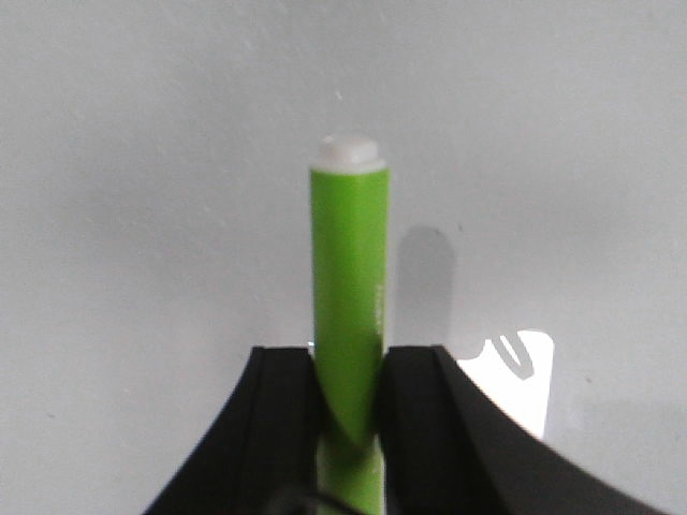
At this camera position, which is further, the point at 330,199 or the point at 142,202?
the point at 142,202

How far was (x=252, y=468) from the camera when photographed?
3.06 inches

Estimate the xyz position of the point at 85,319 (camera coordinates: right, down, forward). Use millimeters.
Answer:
(-79, 23, 166)

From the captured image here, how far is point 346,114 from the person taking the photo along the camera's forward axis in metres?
0.145

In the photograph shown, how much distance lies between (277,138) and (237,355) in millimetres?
67

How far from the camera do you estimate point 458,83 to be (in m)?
0.140

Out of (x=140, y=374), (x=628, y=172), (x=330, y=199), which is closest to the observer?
(x=330, y=199)

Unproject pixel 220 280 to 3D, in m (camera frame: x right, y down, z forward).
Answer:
(-0.036, 0.011, 0.158)

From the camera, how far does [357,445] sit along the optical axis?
11.0 centimetres

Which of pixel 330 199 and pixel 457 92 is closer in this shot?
pixel 330 199

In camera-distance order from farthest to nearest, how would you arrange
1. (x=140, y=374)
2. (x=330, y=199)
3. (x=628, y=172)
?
(x=140, y=374) > (x=628, y=172) > (x=330, y=199)

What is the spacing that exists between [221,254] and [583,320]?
0.342 feet

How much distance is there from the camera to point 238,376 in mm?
163

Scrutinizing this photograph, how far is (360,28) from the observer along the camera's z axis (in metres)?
0.140

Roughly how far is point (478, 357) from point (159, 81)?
12.0 cm

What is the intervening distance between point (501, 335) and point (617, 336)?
0.031 m

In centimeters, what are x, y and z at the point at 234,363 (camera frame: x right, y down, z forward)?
(-3.2, 3.6, 16.3)

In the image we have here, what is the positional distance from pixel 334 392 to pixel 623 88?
0.343ft

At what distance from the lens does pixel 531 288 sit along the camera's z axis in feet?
0.482

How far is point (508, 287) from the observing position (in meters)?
0.148

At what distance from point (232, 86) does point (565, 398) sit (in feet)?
0.422

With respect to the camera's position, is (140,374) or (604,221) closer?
(604,221)

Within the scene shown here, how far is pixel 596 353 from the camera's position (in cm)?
14.8
